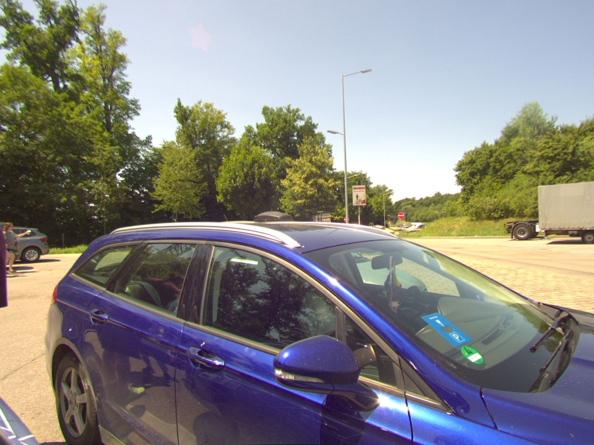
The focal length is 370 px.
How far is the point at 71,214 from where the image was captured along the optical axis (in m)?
28.5

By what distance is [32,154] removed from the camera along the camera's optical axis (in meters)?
24.9

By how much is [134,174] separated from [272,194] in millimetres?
14446

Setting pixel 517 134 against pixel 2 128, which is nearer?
pixel 2 128

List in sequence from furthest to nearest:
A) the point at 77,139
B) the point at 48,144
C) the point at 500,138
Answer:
the point at 500,138, the point at 77,139, the point at 48,144

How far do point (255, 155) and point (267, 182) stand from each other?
3178 mm

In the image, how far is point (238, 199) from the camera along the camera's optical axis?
1398 inches

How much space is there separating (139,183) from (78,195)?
24.8 ft

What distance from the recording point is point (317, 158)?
24.3 metres

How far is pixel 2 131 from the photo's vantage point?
25.1 meters

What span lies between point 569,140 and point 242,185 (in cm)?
3191

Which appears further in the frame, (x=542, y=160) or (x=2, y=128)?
(x=542, y=160)

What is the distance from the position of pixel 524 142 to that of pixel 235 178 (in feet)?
113

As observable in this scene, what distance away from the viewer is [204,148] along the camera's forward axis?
1850 inches

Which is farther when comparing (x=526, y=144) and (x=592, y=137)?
(x=526, y=144)

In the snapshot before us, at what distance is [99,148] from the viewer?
29.1m

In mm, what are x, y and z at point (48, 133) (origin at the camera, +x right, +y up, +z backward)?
(-17311, 6045, -25403)

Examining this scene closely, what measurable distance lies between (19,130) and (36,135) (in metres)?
3.67

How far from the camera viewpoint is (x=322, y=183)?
2357 centimetres

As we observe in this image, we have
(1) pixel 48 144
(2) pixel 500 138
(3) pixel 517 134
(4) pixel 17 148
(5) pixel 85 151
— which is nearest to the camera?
(4) pixel 17 148

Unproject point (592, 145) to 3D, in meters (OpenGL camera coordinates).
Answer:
(28.41, 7.18, -36.21)

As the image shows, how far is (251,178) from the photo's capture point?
1373 inches

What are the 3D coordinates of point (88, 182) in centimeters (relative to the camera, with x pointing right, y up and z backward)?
(-1481, 278, -2597)
